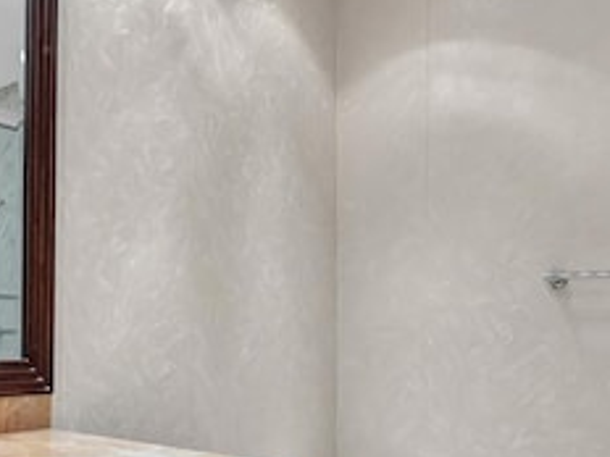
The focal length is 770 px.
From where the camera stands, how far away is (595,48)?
243cm

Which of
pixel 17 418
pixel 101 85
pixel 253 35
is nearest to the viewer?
pixel 17 418

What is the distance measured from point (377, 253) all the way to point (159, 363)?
98 centimetres

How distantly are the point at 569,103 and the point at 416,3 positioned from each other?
1.90 feet

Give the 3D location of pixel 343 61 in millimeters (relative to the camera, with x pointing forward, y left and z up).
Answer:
(2789, -97, 543)

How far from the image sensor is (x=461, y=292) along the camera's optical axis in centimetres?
250

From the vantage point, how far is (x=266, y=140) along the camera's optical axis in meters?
2.38

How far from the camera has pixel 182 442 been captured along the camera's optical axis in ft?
6.29

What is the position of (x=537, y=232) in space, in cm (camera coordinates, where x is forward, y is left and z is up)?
(242, -62, -3)

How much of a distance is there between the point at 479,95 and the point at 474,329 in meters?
0.69

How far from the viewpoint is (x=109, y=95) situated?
183 cm

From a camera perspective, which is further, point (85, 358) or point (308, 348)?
point (308, 348)

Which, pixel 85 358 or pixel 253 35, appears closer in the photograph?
pixel 85 358

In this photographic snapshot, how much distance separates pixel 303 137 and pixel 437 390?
88 centimetres

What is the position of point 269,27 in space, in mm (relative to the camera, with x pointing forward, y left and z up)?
(2447, 128, 589)

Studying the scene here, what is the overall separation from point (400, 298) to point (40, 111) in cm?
137

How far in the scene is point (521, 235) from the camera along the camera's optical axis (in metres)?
2.44

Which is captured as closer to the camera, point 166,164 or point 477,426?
point 166,164

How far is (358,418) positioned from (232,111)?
3.55ft

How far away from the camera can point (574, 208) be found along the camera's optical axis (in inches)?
94.1

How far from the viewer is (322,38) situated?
272cm

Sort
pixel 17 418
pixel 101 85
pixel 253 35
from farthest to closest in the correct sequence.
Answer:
1. pixel 253 35
2. pixel 101 85
3. pixel 17 418

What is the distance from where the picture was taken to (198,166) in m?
2.09
